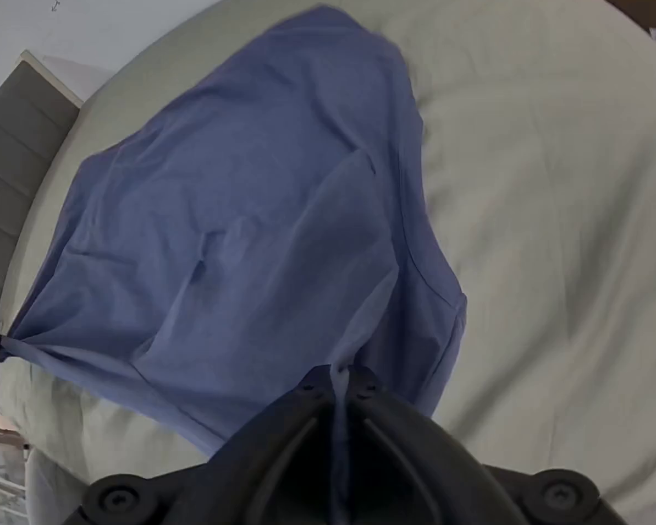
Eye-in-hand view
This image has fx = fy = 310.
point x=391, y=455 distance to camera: 6.7 cm
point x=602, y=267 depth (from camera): 15.2 cm
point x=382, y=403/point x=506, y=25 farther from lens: point x=506, y=25
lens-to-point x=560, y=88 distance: 20.6 cm
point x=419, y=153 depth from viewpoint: 22.9 cm
